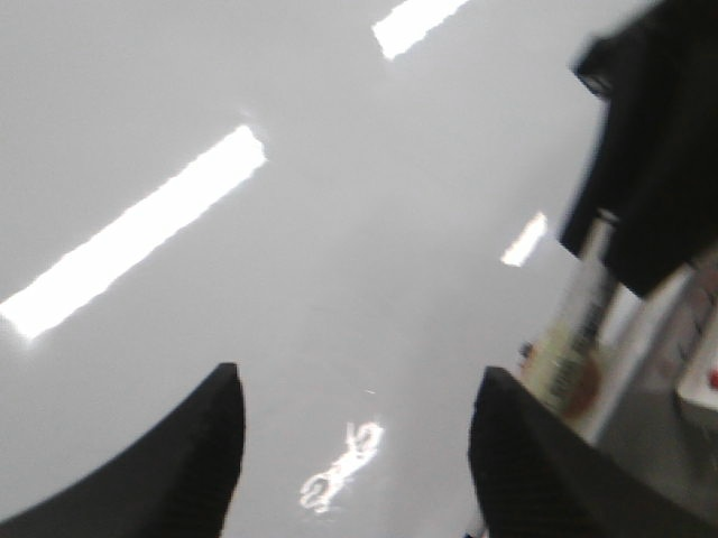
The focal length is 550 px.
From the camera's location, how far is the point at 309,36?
40.5 centimetres

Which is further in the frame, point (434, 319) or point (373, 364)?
point (434, 319)

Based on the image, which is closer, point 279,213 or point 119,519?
point 119,519

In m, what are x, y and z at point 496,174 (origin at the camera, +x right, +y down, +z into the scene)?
(0.096, -0.051, 0.388)

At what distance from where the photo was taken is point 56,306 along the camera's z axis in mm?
278

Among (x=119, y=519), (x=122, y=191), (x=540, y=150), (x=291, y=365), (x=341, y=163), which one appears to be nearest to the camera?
(x=119, y=519)

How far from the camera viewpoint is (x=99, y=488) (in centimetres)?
6.8

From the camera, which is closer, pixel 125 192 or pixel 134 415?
pixel 134 415

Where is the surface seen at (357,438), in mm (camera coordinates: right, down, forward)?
(-1, 98, 282)

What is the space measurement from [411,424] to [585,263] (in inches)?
5.69

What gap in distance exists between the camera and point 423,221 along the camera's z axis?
0.355m

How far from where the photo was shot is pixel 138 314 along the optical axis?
0.285 m

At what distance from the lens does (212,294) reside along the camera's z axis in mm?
300

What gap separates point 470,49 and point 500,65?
2.7 centimetres

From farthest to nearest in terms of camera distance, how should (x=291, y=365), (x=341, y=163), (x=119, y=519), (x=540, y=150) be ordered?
(x=540, y=150)
(x=341, y=163)
(x=291, y=365)
(x=119, y=519)

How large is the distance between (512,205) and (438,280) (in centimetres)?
8.5

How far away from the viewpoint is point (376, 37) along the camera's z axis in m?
0.422

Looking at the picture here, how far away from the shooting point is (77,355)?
0.884ft

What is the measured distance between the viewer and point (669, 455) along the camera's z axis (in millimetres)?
462

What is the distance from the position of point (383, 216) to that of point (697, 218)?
19.8cm

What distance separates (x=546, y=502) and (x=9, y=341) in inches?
10.68

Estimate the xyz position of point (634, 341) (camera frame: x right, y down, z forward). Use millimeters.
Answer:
(170, 59, 346)

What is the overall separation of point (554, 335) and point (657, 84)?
91 millimetres
